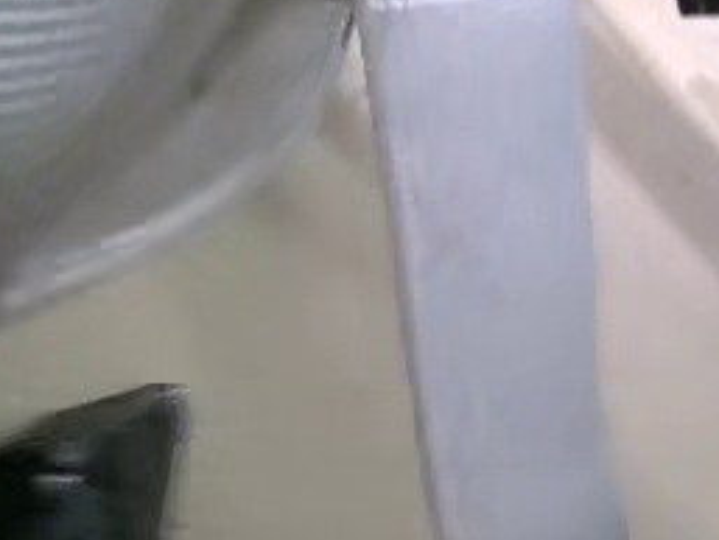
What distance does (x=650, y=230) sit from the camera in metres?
0.276

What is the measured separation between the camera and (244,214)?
169 millimetres

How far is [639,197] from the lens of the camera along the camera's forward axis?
0.285 metres

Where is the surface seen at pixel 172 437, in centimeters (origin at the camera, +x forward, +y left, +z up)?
(10.4, 1.8, -1.6)

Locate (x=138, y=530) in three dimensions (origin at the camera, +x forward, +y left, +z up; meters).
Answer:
(0.086, 0.017, -0.020)

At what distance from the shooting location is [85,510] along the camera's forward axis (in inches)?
2.99

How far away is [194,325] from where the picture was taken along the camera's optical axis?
0.483 feet

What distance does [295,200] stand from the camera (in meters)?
0.180

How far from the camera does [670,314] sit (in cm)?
25.6

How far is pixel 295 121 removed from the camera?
0.189 metres

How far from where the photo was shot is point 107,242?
14.4 cm
